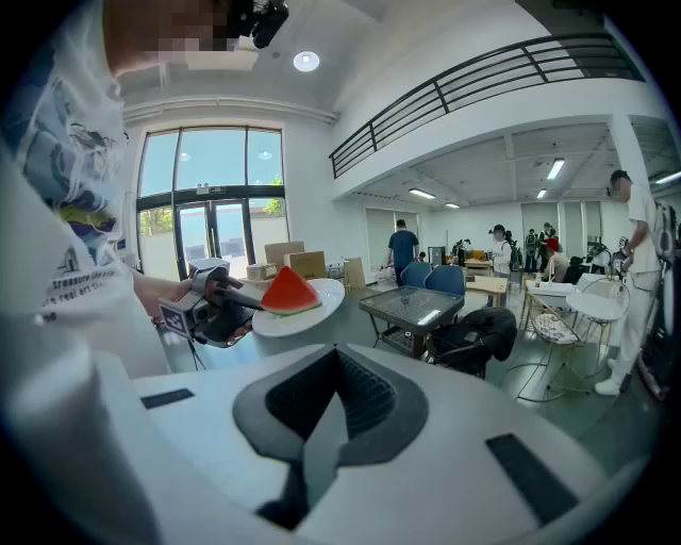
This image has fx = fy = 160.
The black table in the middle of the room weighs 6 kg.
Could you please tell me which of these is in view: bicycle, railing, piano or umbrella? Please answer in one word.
Railing

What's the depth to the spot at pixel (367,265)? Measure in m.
4.75m

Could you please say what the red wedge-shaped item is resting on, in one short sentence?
It is resting on a round white surface.

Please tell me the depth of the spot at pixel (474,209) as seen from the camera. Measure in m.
4.79m

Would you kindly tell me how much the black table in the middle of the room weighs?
6 kg

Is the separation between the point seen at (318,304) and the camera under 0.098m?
No

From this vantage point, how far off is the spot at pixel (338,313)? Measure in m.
2.65m

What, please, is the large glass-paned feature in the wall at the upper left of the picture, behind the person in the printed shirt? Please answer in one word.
Window

